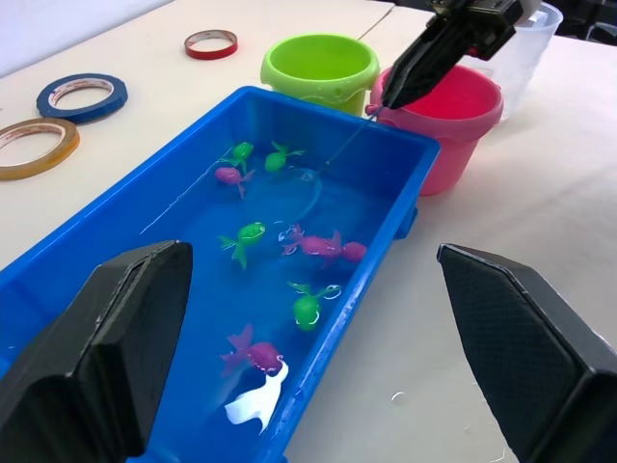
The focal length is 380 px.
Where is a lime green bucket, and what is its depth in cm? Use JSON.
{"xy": [322, 62], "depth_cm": 37.0}
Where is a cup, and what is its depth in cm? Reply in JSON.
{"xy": [529, 48], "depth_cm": 37.5}
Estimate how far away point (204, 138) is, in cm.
30.7
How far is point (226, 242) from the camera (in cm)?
28.9
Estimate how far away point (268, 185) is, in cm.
33.2
